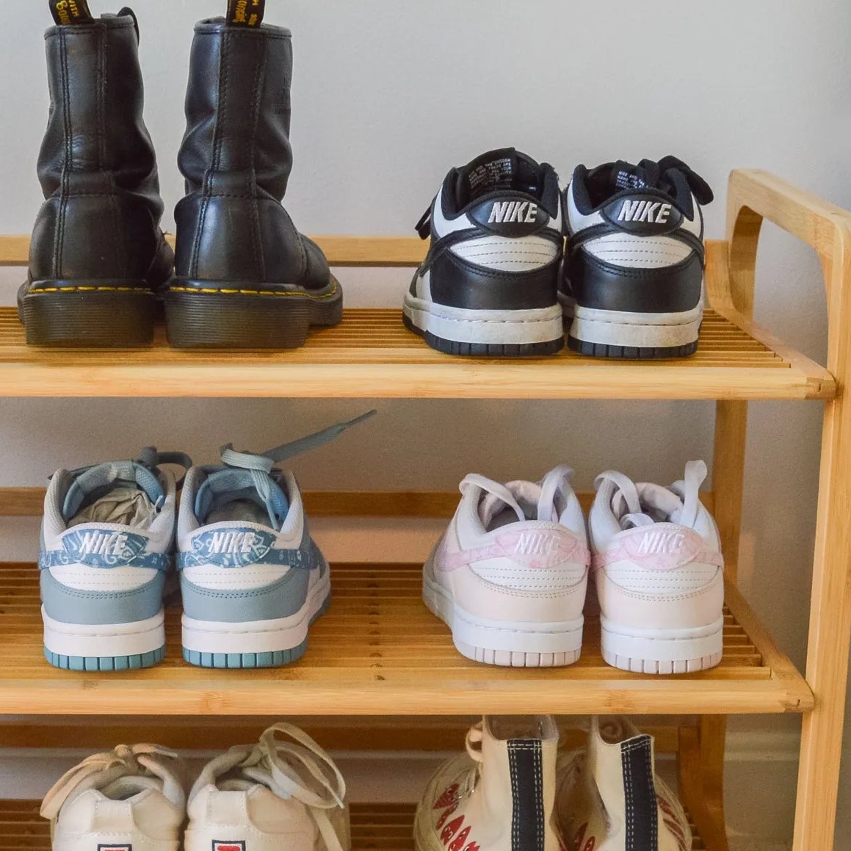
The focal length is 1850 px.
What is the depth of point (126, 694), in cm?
116.6
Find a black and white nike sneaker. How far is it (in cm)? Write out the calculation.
Pixel: (491, 261)
Opposite edges: (476, 354), (509, 149)
Size in the image = √((509 - 476)² + (354 - 149)²) = 208 px
Actual size ≈ 12.8 cm
Distance = focal length · actual size / size in the image = 1850 · 12.8 / 208 = 113.8 cm
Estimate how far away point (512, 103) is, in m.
1.373
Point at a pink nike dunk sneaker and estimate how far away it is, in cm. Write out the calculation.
Pixel: (657, 574)
Opposite edges: (644, 484), (670, 671)
Size in the image = √((670 - 644)² + (671 - 484)²) = 189 px
Actual size ≈ 12.1 cm
Distance = focal length · actual size / size in the image = 1850 · 12.1 / 189 = 118.4 cm
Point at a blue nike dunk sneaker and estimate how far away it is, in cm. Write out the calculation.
Pixel: (250, 559)
Opposite edges: (238, 667), (265, 451)
Size in the image = √((265 - 238)² + (667 - 451)²) = 218 px
Actual size ≈ 13.9 cm
Distance = focal length · actual size / size in the image = 1850 · 13.9 / 218 = 118.0 cm
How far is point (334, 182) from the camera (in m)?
1.390
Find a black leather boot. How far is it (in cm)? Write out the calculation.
Pixel: (95, 196)
Opposite edges: (95, 345), (101, 17)
Size in the image = √((101 - 95)² + (345 - 17)²) = 328 px
Actual size ≈ 20.3 cm
Distance = focal length · actual size / size in the image = 1850 · 20.3 / 328 = 114.5 cm
